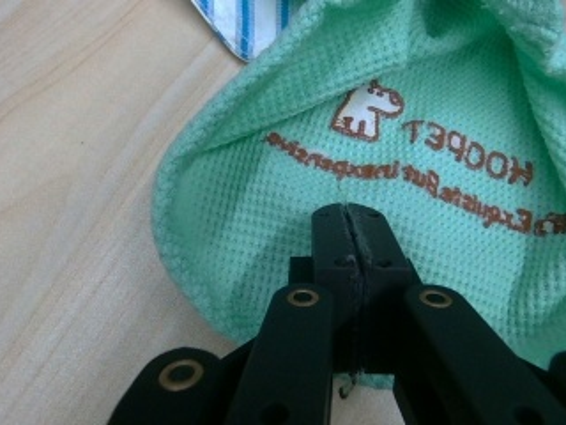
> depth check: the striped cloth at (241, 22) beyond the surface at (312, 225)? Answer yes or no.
Yes.
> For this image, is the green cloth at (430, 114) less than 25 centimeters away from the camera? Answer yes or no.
Yes.
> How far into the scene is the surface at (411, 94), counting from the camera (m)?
0.103 meters.
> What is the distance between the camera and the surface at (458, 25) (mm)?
105 millimeters.
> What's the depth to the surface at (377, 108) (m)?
0.102 meters.
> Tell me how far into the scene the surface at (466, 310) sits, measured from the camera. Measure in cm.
6.4 centimeters.
